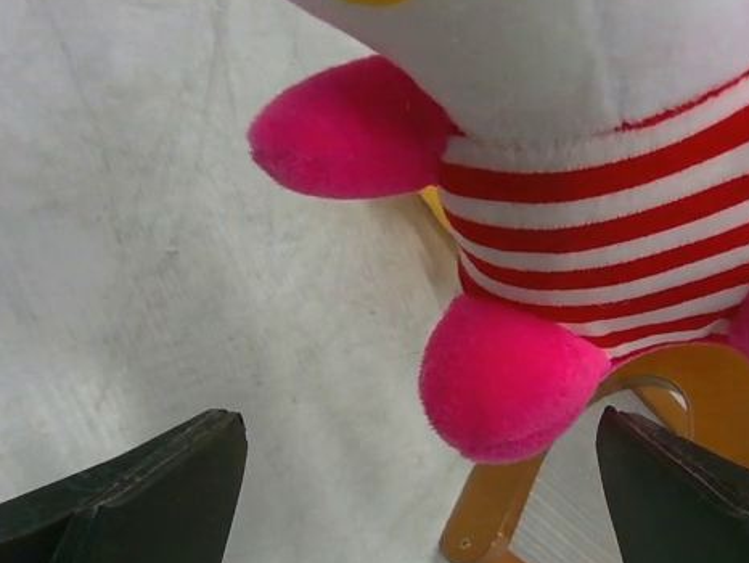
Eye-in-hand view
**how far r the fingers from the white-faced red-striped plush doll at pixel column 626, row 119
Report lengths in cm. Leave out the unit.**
8

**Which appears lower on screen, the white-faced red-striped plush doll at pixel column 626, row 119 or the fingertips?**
the fingertips

